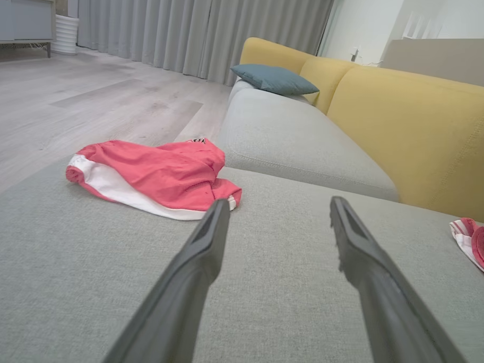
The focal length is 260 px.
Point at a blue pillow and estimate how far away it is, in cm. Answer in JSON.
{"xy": [274, 79], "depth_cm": 169.6}
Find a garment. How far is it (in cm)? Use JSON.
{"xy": [158, 179], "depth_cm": 32.9}
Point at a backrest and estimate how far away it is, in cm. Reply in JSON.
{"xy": [456, 138], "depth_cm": 69.3}
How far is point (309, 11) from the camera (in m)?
3.327
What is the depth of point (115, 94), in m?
1.890
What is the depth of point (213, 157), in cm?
36.7
